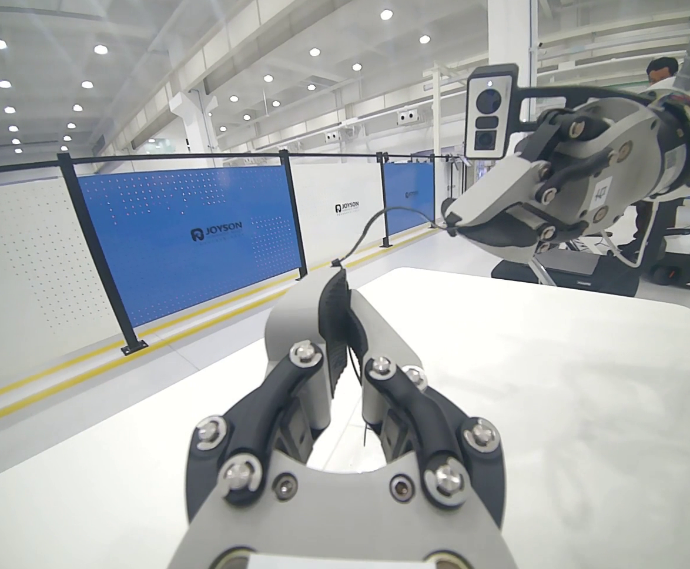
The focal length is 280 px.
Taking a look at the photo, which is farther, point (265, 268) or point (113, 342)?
point (265, 268)

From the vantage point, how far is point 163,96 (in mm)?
5379

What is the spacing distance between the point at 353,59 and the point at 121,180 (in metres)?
5.12

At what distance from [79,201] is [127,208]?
22.4 cm

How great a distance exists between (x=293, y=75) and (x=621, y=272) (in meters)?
6.27

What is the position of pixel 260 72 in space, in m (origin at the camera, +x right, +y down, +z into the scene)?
(-1.639, -4.094, 5.307)

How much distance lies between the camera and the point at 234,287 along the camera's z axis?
2220mm

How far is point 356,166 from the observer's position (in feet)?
10.25

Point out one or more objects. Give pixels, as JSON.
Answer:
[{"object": "zip tie", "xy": [365, 233]}]

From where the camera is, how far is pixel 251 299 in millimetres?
2355

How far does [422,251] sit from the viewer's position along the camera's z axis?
338.7 centimetres

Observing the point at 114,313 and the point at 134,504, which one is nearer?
the point at 134,504

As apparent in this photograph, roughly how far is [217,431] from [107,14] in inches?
233.38

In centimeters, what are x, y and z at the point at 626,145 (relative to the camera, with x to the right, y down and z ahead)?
(14.9, -7.4, 13.9)

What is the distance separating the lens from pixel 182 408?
13.53 inches

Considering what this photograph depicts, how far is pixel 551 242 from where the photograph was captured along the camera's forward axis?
16.2 centimetres

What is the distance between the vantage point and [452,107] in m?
4.92
